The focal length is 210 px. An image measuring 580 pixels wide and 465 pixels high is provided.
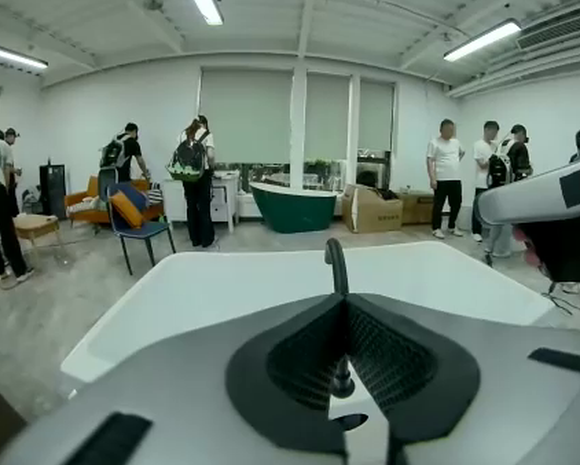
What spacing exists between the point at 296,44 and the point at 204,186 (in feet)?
7.69

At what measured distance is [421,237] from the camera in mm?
2420

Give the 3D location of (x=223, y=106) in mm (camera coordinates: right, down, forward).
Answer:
(-1111, -1870, 2863)

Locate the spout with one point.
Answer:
(336, 264)

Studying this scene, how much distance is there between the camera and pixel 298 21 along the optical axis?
1787 millimetres

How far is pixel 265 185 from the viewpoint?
2.98 meters

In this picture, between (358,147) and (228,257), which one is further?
(358,147)

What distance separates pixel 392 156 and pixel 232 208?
2.71 meters

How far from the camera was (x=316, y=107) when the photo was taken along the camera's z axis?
2.86m

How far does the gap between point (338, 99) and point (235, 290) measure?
314.0 cm

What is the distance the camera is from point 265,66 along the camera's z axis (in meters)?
2.59

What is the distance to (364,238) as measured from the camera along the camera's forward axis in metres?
2.50

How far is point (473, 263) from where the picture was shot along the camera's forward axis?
0.72 metres

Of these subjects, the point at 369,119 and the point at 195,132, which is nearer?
the point at 195,132

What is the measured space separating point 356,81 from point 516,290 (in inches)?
134.22

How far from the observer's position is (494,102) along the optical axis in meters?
1.89

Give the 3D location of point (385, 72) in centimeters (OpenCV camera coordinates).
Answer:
(147.2, -263.3, 252.3)

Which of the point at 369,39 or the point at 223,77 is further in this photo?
the point at 223,77
